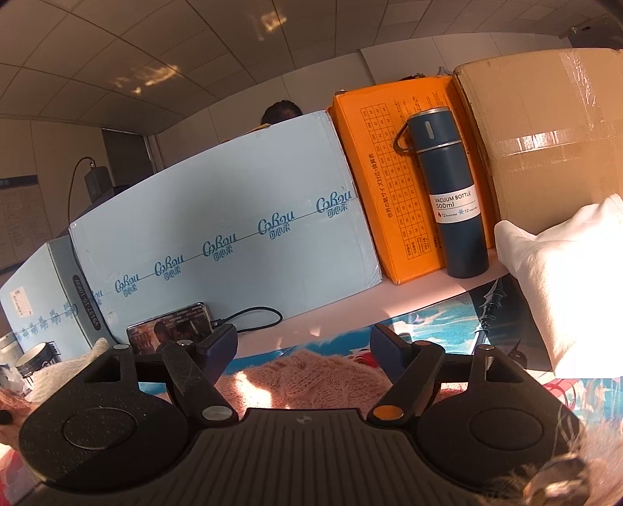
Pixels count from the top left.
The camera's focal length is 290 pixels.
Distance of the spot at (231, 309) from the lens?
The camera is 0.413 m from the spot at (231, 309).
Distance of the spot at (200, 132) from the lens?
3.782 m, roughly.
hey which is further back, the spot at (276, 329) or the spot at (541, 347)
The spot at (276, 329) is the more distant one.
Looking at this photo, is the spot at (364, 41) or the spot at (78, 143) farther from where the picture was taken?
I think the spot at (364, 41).
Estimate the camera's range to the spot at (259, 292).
Looks like 0.413 m.
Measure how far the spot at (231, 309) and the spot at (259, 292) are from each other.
0.050 m
